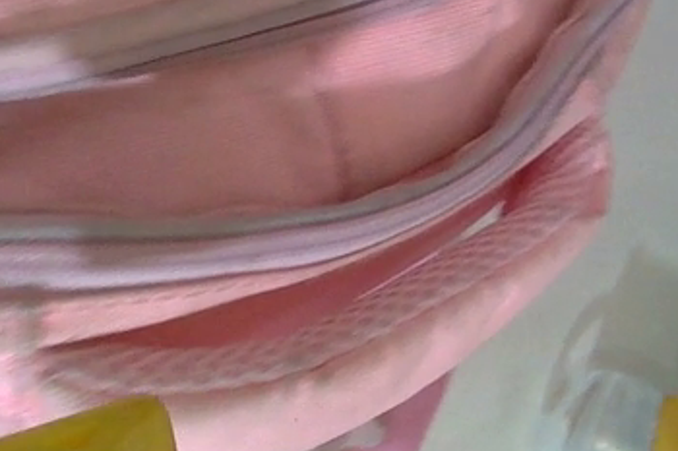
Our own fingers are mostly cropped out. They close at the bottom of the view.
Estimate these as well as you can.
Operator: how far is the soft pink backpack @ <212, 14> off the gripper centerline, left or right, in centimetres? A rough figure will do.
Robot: 3 centimetres to the left.
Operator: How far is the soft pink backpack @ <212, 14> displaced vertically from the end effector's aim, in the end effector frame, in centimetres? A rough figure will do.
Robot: 4 centimetres up.
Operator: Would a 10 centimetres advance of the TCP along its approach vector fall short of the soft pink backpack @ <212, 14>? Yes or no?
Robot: No.
